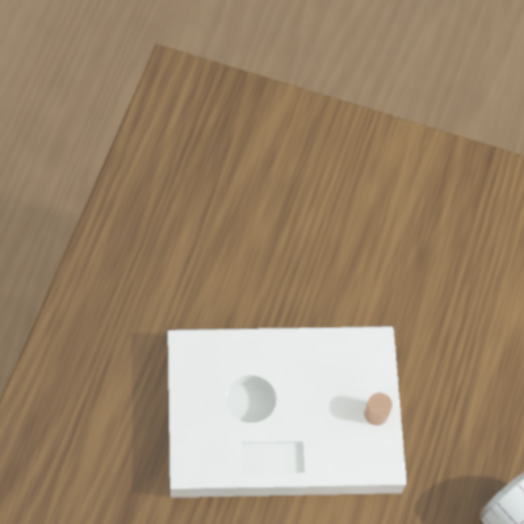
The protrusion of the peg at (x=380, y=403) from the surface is 2.2 centimetres.
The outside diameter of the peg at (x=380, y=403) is 1.8 centimetres.
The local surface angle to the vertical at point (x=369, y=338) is 90°.
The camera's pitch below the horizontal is 64°.
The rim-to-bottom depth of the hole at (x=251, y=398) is 1.6 centimetres.
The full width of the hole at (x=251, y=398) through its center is 3.7 centimetres.
